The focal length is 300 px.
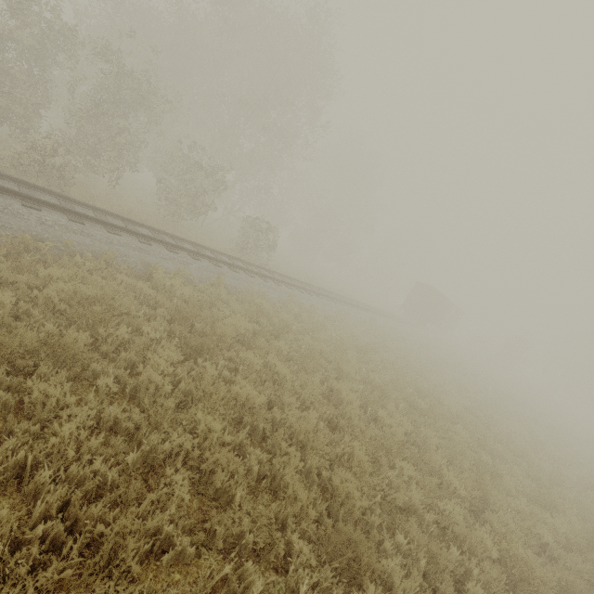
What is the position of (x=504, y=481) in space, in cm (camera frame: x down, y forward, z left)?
(502, 809, -565)

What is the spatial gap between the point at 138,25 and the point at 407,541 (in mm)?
29736

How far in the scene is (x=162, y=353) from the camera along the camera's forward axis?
17.9 feet

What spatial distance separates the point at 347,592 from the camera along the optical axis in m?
3.44

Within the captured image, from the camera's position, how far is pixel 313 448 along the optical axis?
521 centimetres

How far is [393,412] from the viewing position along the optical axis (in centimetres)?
877

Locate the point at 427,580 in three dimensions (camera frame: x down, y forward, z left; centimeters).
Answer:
(402, 421, -185)

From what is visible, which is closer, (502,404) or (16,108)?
(16,108)

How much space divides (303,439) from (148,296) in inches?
201

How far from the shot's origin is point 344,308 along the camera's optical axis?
66.8ft

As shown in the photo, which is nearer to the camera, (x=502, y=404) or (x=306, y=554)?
(x=306, y=554)

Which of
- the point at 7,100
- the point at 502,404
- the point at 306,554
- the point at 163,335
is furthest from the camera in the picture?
the point at 502,404

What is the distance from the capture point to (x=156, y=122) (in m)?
14.6

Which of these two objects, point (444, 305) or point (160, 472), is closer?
point (160, 472)

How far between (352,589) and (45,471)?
3.61 metres

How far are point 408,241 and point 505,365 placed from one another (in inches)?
1153

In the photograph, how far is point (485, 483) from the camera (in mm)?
6961

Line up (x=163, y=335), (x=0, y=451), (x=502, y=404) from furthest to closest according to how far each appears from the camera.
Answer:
(x=502, y=404), (x=163, y=335), (x=0, y=451)

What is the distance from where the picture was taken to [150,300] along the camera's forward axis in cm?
745

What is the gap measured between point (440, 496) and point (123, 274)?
29.1ft
